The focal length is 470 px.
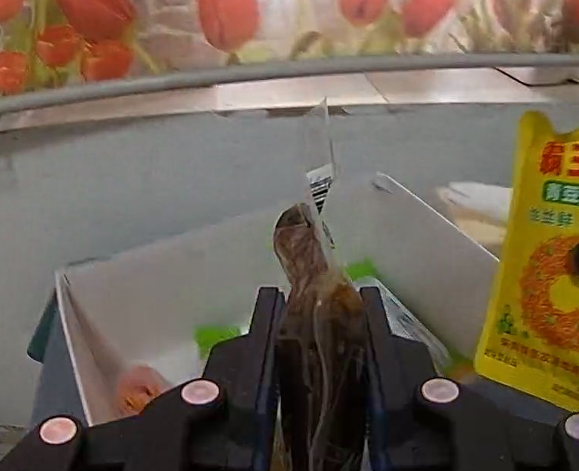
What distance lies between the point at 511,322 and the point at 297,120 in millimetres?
373

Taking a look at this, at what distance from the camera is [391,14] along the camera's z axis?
1.485 ft

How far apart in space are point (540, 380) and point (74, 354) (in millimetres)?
247

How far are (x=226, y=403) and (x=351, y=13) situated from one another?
45.1 cm

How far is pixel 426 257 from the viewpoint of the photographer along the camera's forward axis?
389 millimetres

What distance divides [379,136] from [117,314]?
0.35 metres

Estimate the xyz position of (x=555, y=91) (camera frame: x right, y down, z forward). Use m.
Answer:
(0.390, -0.203, 0.588)

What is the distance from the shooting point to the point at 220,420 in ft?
0.26

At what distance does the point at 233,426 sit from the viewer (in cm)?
7.8

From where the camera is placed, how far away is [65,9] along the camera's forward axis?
1.220 feet

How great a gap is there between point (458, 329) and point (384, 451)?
13.13 inches

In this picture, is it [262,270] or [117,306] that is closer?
[117,306]

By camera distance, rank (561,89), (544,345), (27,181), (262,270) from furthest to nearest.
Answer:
(561,89) > (27,181) > (262,270) > (544,345)

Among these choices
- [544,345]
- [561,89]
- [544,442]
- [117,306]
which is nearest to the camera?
[544,442]

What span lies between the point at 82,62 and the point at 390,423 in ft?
1.46

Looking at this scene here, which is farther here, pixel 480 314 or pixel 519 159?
pixel 480 314

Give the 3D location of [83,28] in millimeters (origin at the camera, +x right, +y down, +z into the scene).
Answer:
(-200, -190, 388)

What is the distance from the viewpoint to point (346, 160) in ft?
1.81

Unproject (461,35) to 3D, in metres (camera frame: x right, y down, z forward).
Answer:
(0.201, -0.231, 0.489)

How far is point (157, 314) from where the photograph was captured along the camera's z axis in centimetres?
36.5

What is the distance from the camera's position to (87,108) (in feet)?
1.63

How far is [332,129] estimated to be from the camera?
20.65 inches

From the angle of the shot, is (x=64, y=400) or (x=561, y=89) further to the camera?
(x=561, y=89)
